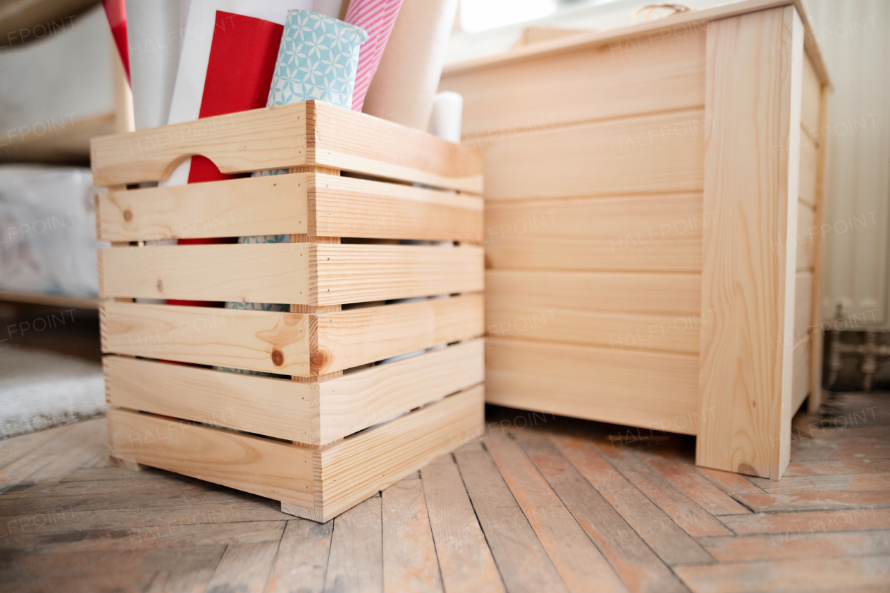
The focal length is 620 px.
> From where this photo was taken, how far away is the wooden plank at [749, 241] in cm? Answer in a sentence.
It's 66.3 cm away.
> check: width of the wooden plank at [749, 241] < 6 cm? Reply YES or NO.
NO.
> From the image, estimate how long the wooden plank at [749, 241] really is. Answer in cm. Answer in a sentence.
I'd put the wooden plank at [749, 241] at 48.9 cm.
